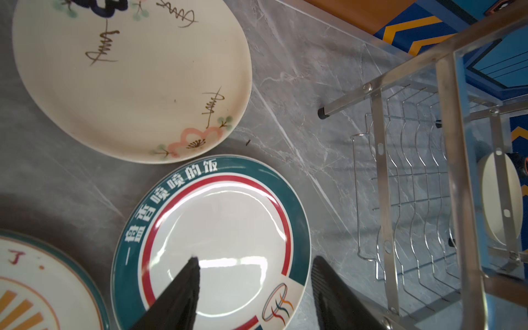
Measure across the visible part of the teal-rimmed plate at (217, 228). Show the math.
True span ≈ 19.8 cm
Opposite edges: (118, 242), (310, 242)
Apparent span = 310 - 118 = 192 px
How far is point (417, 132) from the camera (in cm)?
36.2
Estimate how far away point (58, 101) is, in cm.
15.5
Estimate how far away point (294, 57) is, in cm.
26.8
